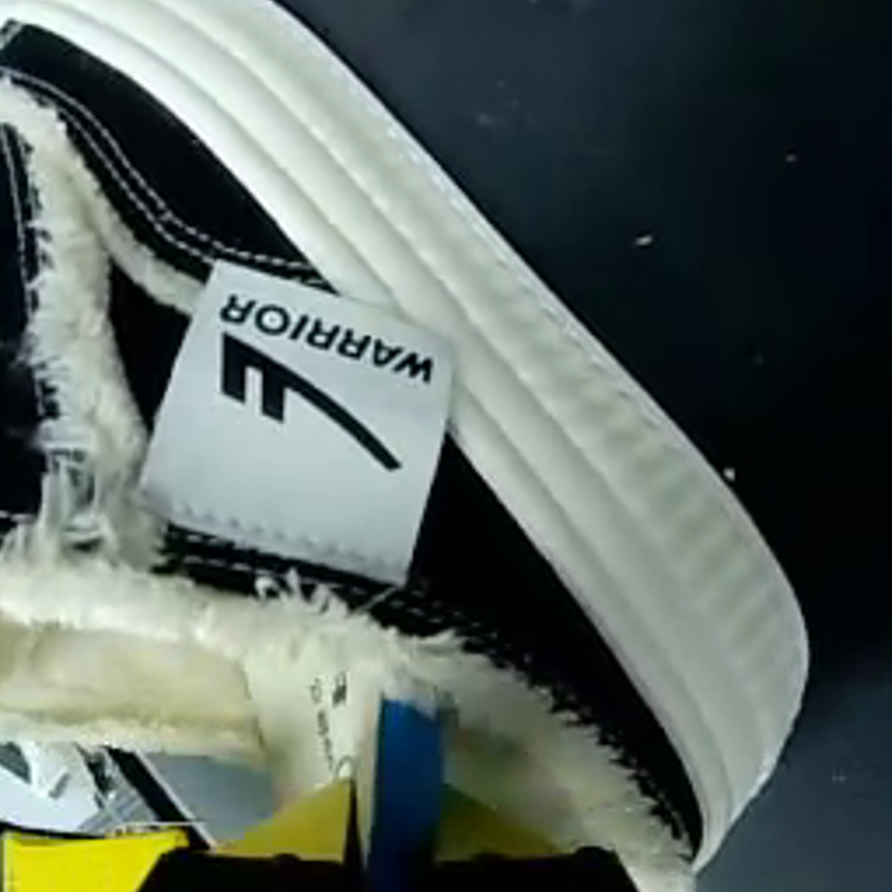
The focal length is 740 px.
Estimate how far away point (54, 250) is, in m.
0.097
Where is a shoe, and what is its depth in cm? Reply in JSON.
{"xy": [365, 201], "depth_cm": 10.5}
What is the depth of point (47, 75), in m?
0.109
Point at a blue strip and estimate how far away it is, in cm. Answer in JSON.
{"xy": [400, 785], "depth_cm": 9.4}
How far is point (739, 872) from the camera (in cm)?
14.5
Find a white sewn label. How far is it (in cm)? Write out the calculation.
Pixel: (313, 418)
Edge pixels: (167, 385), (436, 464)
Span in the image = sqrt((436 - 167)**2 + (464 - 385)**2) = 280 px
True span ~ 3.5 cm
Distance from the camera = focal length * true span / span in the image = 740 * 3.5 / 280 = 9.2 cm
